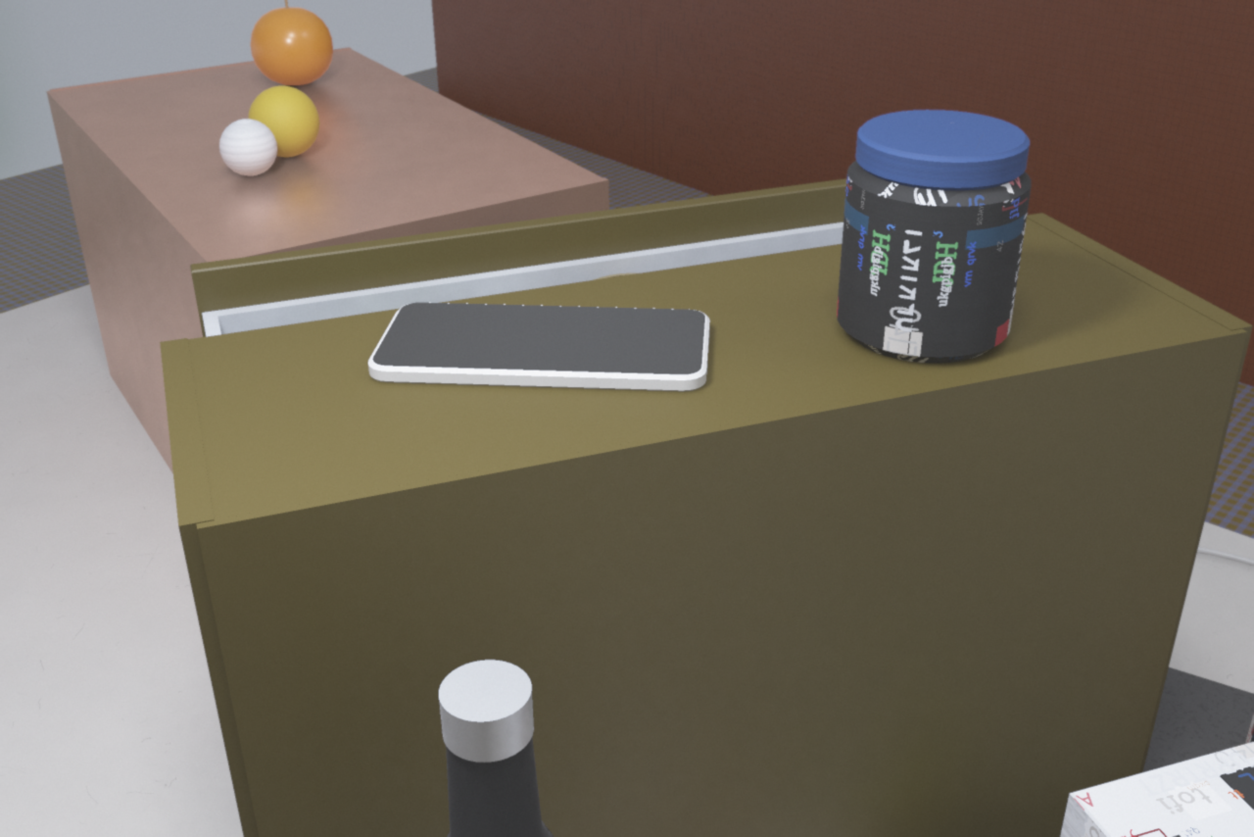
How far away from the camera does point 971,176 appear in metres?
0.55

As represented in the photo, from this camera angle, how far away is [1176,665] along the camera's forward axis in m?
0.89

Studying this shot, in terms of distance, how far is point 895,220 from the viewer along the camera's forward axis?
1.836 ft

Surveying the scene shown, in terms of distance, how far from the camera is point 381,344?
594 mm

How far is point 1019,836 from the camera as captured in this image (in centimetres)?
74.1

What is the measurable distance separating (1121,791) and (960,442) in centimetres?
19.0

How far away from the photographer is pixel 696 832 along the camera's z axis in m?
0.65

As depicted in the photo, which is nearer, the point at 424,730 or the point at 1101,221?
the point at 424,730

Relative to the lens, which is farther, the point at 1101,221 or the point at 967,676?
the point at 1101,221

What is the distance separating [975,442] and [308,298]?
1.290 feet

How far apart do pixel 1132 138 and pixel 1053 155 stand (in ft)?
0.76

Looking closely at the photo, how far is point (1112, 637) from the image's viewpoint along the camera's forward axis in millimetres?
688

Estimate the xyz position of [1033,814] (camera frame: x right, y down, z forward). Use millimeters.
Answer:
(230, 224, 736)

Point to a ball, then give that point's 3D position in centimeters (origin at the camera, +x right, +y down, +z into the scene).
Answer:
(287, 119), at (-24.7, -21.8, 94.6)

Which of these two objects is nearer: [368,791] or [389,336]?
[368,791]

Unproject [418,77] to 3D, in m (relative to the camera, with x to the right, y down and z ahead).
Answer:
(-0.959, -1.569, 5.998)

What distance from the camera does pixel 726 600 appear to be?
0.58 metres

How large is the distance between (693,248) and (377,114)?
383 millimetres
